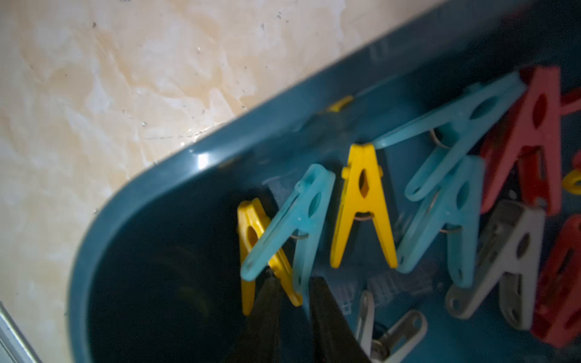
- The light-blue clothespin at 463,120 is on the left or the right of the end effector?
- That's right.
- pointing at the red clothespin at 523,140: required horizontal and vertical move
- Just 3.5 inches to the right and 2.6 inches up.
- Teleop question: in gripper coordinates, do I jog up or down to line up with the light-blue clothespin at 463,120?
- In gripper coordinates, the vertical direction toward the light-blue clothespin at 463,120 is up.
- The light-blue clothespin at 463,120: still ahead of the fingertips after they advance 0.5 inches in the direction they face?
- Yes
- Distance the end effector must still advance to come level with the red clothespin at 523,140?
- 0.7 inches more.
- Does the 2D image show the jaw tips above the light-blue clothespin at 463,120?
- No.
